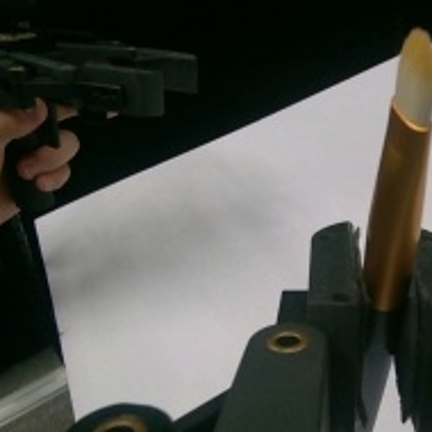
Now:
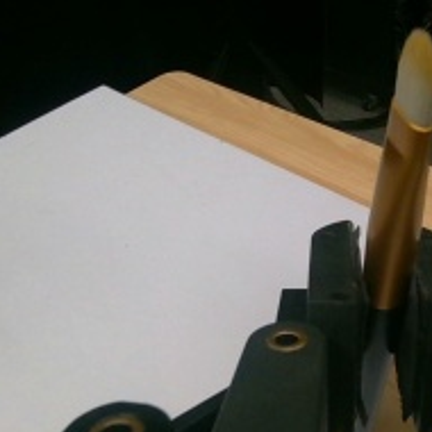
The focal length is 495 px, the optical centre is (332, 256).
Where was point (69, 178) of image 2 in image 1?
hidden
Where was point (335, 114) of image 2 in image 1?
out of view
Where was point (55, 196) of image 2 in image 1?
hidden
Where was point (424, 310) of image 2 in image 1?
on the gripper
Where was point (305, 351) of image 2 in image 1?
on the gripper
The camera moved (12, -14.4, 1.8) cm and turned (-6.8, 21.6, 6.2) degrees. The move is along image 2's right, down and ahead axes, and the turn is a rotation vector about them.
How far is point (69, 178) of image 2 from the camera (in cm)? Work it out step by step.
Match in image 1: hidden, so can't triangulate
Estimated depth ≈ 45.2 cm
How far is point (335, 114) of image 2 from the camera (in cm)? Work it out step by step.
Match in image 1: out of view, so can't triangulate
Estimated depth ≈ 168.2 cm
